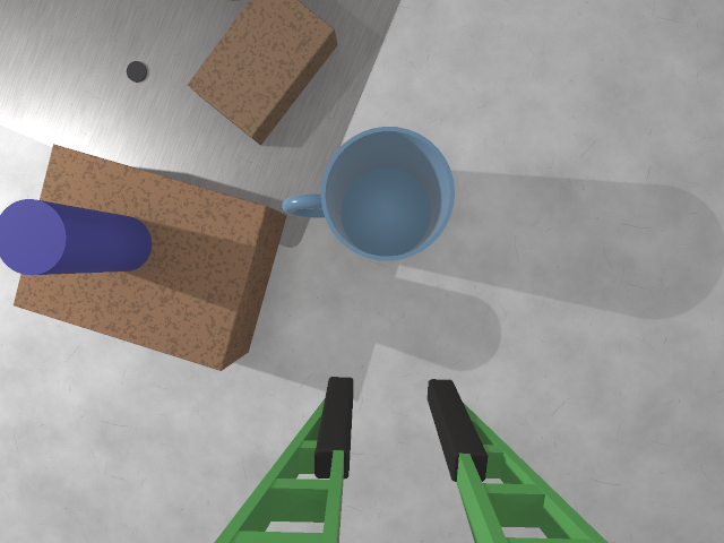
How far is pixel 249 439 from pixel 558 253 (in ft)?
1.109

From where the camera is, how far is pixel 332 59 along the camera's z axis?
1.067 ft

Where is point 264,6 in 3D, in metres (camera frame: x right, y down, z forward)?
(-0.084, -0.228, 0.303)

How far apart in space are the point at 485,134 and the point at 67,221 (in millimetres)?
321

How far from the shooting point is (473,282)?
1.064 ft

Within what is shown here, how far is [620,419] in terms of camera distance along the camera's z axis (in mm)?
321

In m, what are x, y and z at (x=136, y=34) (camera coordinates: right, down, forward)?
(-0.214, -0.225, 0.335)

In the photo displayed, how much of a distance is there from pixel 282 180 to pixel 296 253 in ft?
0.231

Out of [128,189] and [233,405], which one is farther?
[233,405]

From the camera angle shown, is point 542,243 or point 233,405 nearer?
point 542,243

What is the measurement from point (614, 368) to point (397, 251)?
223 mm

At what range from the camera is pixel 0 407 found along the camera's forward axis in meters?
0.354

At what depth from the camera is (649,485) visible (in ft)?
1.052

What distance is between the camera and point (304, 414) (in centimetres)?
33.7

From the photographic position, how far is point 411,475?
33.3 centimetres

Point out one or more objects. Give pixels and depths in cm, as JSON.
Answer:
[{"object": "box", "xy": [181, 273], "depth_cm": 27.8}, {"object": "coin", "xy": [136, 71], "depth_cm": 33.4}, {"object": "cylinder", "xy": [70, 239], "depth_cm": 20.6}, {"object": "mug", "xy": [382, 194], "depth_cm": 32.2}]

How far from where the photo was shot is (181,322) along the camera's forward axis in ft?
0.917
